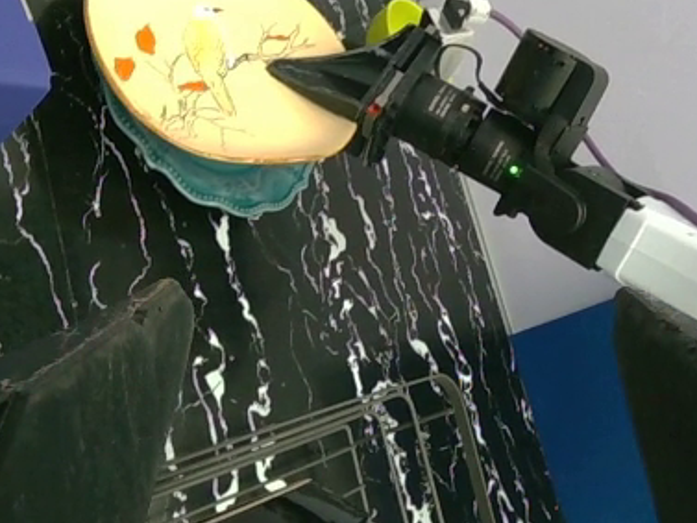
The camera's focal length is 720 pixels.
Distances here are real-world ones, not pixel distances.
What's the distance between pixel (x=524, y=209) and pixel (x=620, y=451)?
About 0.396 meters, straight-line.

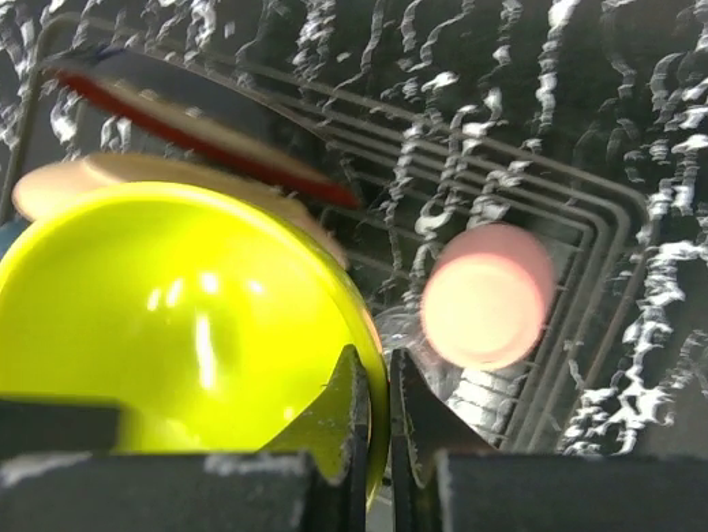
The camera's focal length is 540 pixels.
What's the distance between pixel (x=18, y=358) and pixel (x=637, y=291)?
About 0.382 meters, straight-line.

